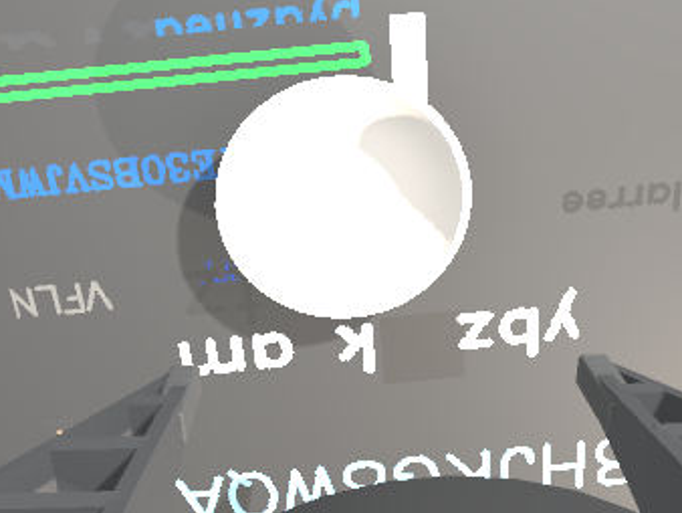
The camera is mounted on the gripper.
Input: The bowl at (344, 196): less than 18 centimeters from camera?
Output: no
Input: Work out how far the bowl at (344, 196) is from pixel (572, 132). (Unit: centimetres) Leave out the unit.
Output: 9
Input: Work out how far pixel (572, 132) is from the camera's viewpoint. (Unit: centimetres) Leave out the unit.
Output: 25
